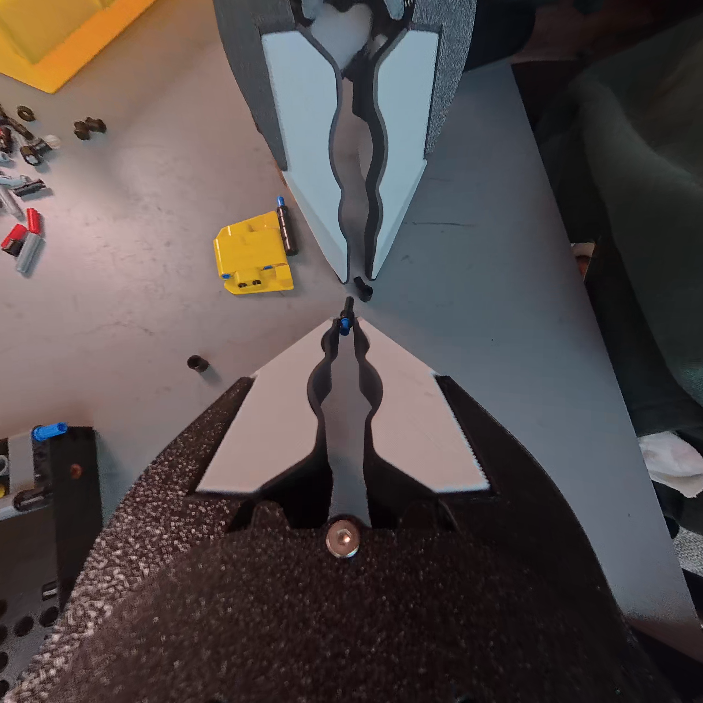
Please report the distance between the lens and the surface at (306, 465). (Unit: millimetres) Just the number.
69
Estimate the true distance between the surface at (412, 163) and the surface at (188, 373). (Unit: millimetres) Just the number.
153
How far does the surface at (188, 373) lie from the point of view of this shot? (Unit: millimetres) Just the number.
157
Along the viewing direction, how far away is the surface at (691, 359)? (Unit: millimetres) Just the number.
130
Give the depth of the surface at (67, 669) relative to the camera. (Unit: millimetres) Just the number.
41
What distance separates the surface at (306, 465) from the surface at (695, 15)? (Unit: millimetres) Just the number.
318
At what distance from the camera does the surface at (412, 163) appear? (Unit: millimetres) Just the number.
135
